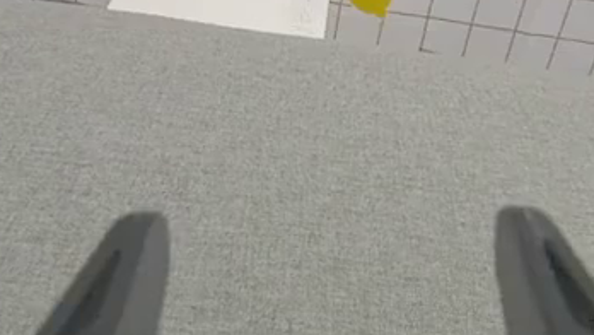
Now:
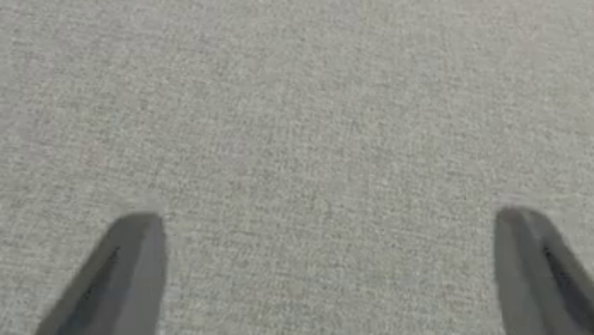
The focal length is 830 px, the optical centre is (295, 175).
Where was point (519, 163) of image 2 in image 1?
[473, 262]
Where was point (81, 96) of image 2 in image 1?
[45, 229]
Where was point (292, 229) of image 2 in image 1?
out of view
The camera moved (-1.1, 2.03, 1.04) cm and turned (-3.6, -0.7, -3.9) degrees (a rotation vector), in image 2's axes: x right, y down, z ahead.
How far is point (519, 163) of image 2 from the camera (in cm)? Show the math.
Match in image 1: (473, 262)
Lens distortion: small
Corrected for the turn = (473, 262) rotated by (3.6, 0.7, 3.9) degrees = (478, 222)
Disparity in y = 222 - 163 = 59 px
Pixels from centre = 222 - 175 = 47 px
Depth = (focal length × move down - pixels from centre × move ahead) / disparity = (830 × 2.03 - 47 × 1.04) / 59 = (1684.9 - 48.88) / 59 = 1636.02 / 59 = 27.7 cm
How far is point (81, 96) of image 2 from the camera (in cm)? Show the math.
Match in image 1: (45, 229)
Lens distortion: small
Corrected for the turn = (45, 229) rotated by (3.6, 0.7, 3.9) degrees = (55, 160)
Disparity in y = 160 - 96 = 64 px
Pixels from centre = 160 - 175 = -15 px
Depth = (focal length × move down - pixels from centre × move ahead) / disparity = (830 × 2.03 - (-15) × 1.04) / 64 = (1684.9 - (-15.6)) / 64 = 1700.5 / 64 = 26.6 cm
